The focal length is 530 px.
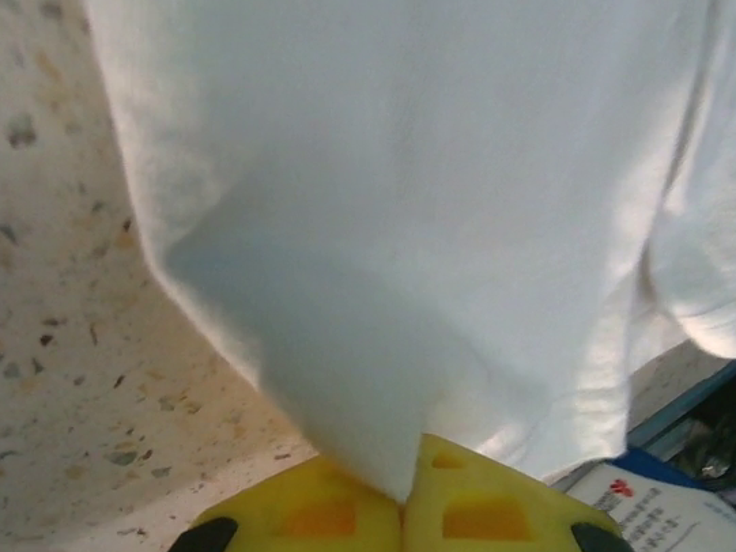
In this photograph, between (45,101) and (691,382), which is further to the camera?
(691,382)

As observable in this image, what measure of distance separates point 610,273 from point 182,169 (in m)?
0.093

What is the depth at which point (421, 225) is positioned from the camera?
0.282ft

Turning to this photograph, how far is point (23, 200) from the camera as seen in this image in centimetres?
6.2

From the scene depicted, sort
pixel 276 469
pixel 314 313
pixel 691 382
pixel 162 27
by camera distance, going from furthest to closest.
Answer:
pixel 691 382
pixel 276 469
pixel 314 313
pixel 162 27

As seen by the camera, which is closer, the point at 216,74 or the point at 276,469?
the point at 216,74

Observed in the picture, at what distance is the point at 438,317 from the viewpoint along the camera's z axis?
0.096 metres

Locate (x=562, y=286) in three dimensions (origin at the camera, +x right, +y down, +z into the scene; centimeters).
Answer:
(4.2, 0.2, 11.1)

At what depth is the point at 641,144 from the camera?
0.347 feet

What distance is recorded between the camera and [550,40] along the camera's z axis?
0.274ft

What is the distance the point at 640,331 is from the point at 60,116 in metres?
0.142

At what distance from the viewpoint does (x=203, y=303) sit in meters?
0.072

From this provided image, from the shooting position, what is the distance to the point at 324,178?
74mm

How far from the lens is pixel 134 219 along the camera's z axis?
0.069m

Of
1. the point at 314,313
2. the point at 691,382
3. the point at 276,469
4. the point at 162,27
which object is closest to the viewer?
the point at 162,27

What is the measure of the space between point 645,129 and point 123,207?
9.7 centimetres

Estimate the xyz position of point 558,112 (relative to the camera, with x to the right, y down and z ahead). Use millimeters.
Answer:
(33, -29, 91)

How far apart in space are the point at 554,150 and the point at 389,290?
40 millimetres

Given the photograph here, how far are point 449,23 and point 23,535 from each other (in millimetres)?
98

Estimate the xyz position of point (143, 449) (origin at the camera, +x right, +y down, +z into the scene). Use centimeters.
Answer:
(-3.6, 2.8, 8.6)

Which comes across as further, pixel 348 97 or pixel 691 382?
pixel 691 382

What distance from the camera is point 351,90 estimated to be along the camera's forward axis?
0.071m

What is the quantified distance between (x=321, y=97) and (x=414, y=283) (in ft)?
0.115
